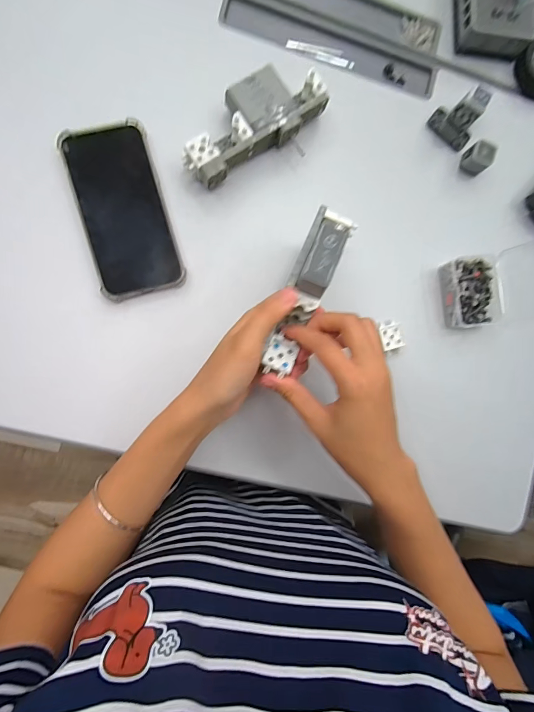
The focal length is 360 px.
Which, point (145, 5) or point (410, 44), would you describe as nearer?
point (145, 5)

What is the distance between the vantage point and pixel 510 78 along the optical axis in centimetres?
41.7

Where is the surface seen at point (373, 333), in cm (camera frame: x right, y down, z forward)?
(8.5, -1.8, 28.8)

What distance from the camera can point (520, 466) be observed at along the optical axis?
41.7cm

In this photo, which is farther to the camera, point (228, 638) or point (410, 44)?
point (410, 44)

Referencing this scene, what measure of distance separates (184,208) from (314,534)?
0.329 meters

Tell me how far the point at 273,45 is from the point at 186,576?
49.8 cm

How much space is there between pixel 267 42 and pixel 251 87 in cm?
8.5

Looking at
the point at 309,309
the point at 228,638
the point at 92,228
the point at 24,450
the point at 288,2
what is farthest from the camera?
the point at 24,450

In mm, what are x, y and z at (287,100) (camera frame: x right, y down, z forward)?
(21, -250, 353)

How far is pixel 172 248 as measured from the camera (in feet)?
1.160

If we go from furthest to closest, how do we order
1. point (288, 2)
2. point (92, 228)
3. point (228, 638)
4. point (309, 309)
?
point (288, 2) > point (92, 228) > point (309, 309) > point (228, 638)

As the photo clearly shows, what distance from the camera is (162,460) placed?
30.1cm

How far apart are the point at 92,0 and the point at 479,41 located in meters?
0.405

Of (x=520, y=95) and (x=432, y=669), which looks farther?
(x=520, y=95)

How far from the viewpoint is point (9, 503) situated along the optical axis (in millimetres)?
913

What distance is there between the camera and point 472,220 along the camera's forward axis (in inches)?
15.78

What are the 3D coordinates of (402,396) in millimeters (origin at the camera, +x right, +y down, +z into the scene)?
(162, 48, 431)

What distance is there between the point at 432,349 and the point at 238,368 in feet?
0.846

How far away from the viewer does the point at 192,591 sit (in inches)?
8.33

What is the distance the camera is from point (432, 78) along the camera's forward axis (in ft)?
1.329

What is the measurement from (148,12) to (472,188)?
1.270 feet

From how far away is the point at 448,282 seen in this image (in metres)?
0.386
